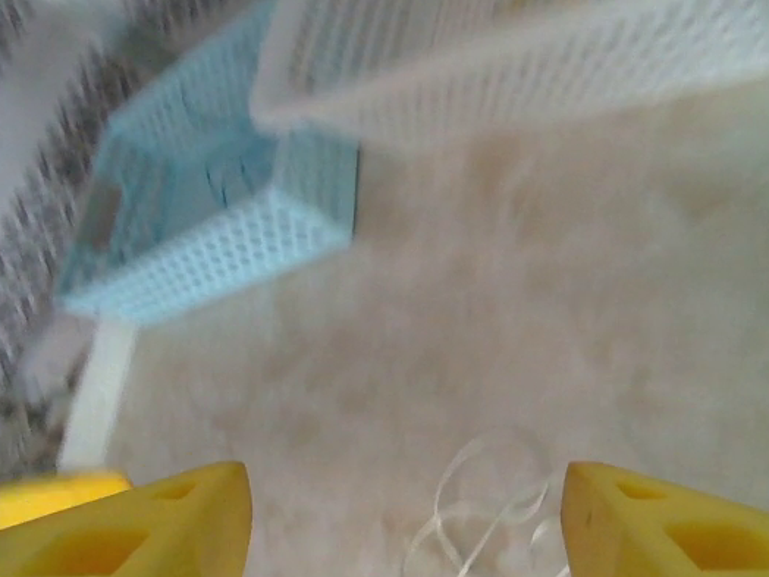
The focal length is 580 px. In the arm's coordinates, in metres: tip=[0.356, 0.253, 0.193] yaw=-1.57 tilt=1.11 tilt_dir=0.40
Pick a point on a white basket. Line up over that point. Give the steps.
White basket: at (411, 38)
Where the gripper would land: (699, 552)
Error right in the picture ≈ -0.112 m
Error up in the picture ≈ 0.355 m
Picture right, in the arm's axes = (cos(yaw), sin(yaw)) = (cos(-1.57), sin(-1.57)) = (0.001, -1.000)
Picture up, in the arm's axes = (-sin(yaw), cos(yaw)) = (1.000, 0.001)
Move = error right × picture right + error up × picture up = -0.112 × (0.001, -1.000) + 0.355 × (1.000, 0.001) = (0.355, 0.112) m
Goal = tip + move = (0.356, 0.253) + (0.355, 0.112) = (0.711, 0.365) m
Distance to move = √(0.355² + 0.112²) = 0.372 m
Lined up already (within 0.02 m)? 0.372 ≥ 0.02, so no
